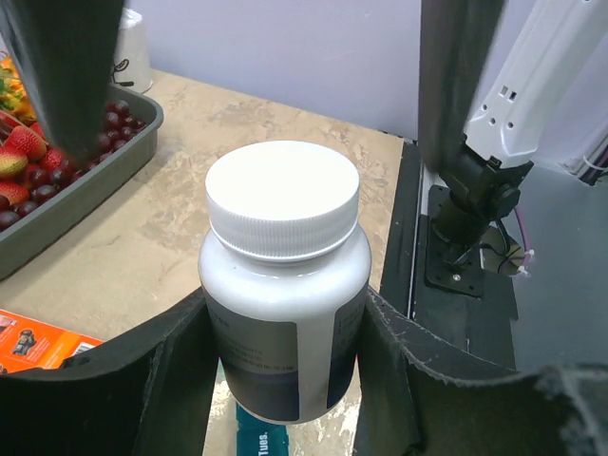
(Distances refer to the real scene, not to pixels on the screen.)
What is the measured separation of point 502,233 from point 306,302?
1.664 ft

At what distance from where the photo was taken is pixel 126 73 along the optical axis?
0.61 meters

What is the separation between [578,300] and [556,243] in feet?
0.33

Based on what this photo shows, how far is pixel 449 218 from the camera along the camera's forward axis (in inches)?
18.50

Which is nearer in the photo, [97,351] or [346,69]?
[97,351]

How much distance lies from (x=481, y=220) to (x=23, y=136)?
54.9 cm

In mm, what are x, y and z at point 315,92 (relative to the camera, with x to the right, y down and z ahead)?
(11, -268, 718)

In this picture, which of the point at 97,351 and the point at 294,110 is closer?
the point at 97,351

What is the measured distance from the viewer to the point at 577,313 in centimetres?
44.6

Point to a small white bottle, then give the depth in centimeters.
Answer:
(282, 286), 9.0 centimeters

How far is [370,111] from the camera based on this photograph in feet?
2.34

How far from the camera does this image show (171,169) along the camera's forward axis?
1.723 feet

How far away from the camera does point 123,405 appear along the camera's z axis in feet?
0.22

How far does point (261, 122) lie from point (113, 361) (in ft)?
2.03

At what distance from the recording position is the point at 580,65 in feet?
1.04

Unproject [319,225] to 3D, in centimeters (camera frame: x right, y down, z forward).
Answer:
(0.2, -0.1, 8.4)

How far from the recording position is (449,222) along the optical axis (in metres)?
0.47

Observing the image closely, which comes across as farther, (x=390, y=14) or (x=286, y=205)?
(x=390, y=14)
